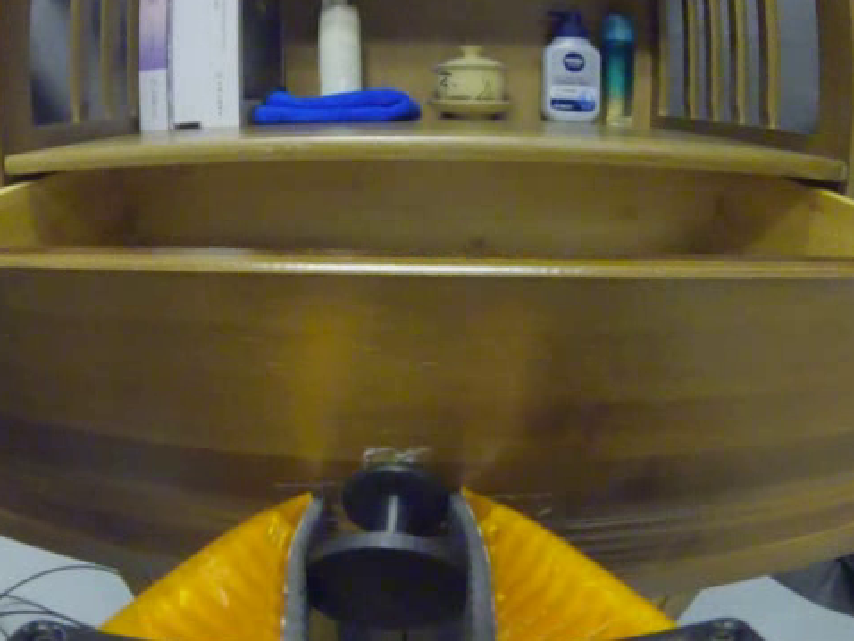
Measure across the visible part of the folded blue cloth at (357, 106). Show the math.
True size: about 14.3 cm
Endpoints: (254, 110), (418, 104)
Size in the image = sqrt((418 - 254)^2 + (110 - 104)^2) = 164 px
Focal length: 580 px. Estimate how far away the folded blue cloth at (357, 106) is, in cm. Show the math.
Depth = focal length * true size / size in the image = 580 * 14.3 / 164 = 50.6 cm
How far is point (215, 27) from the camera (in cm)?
44.0
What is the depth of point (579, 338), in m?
0.130
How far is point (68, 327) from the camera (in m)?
0.133
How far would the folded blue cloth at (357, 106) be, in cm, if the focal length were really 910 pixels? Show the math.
Depth = focal length * true size / size in the image = 910 * 14.3 / 164 = 79.3 cm
